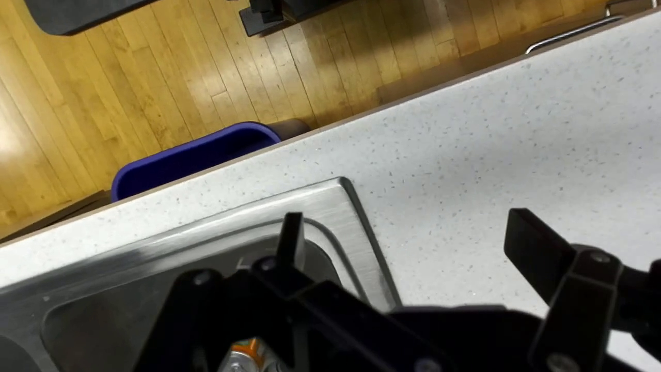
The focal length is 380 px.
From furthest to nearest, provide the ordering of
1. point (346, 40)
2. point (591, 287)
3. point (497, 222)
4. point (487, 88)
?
1. point (346, 40)
2. point (497, 222)
3. point (487, 88)
4. point (591, 287)

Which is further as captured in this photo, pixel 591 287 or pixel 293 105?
pixel 293 105

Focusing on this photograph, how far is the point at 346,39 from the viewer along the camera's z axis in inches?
44.19

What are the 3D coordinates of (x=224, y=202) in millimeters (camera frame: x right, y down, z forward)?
(-103, 14, 358)

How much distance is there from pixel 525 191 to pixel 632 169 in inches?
3.41

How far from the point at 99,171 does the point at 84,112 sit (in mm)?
205

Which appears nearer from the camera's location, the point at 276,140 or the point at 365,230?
the point at 365,230

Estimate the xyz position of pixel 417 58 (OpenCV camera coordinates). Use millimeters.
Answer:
(250, -380, 1121)

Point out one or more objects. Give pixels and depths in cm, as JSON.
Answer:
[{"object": "can", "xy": [248, 356], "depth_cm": 44.3}, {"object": "purple bin", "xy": [196, 155], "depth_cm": 77.5}]

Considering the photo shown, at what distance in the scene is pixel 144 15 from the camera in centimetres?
115.0

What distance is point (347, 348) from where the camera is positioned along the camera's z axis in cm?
8.0

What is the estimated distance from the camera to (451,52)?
1108 mm

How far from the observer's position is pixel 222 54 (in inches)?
45.87

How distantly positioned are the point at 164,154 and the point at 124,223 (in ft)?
1.36

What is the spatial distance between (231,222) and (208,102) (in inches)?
37.73

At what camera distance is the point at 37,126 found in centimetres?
129.9

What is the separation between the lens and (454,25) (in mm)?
1088

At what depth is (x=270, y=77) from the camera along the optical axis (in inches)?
46.21
